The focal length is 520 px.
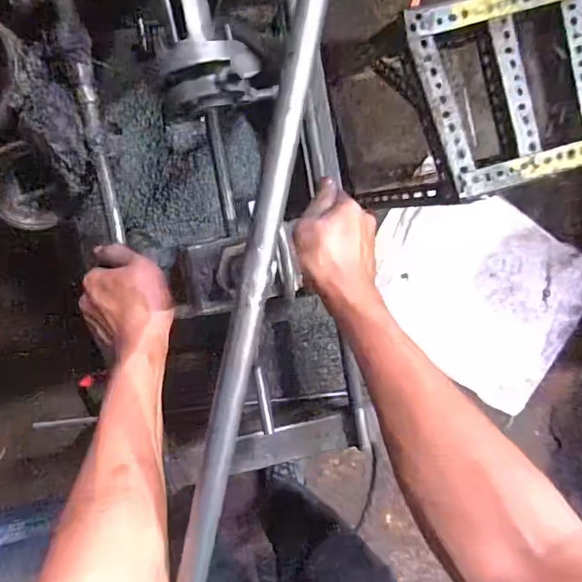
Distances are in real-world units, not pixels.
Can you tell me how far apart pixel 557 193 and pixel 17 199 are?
1.30 meters

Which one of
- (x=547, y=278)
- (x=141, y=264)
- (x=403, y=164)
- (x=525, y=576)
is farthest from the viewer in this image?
(x=547, y=278)

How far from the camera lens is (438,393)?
1.246 ft

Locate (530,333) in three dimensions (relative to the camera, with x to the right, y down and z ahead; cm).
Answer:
(60.5, 10.6, 136.1)

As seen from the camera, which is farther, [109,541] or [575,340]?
[575,340]

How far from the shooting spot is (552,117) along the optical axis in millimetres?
809

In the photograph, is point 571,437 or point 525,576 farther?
point 571,437

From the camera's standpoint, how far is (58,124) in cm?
46.5

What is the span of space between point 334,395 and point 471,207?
2.743ft

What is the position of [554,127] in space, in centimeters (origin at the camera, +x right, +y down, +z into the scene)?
(39.8, -24.8, 80.9)

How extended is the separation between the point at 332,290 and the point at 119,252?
19.0 cm

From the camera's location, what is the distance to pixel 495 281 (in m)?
1.33

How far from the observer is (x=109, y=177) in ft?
1.55

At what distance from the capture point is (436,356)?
1.36 metres

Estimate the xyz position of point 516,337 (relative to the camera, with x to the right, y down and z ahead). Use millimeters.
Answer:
(572, 116, 1366)

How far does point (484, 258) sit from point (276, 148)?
1120mm

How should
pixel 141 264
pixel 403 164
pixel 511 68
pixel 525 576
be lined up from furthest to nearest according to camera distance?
pixel 403 164 → pixel 511 68 → pixel 141 264 → pixel 525 576

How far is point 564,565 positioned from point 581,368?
1.27 metres

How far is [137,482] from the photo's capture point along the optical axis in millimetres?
329

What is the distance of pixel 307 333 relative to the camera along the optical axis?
23.22 inches

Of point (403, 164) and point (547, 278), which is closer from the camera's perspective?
point (403, 164)

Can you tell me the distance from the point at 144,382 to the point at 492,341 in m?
1.16

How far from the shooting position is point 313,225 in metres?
0.47
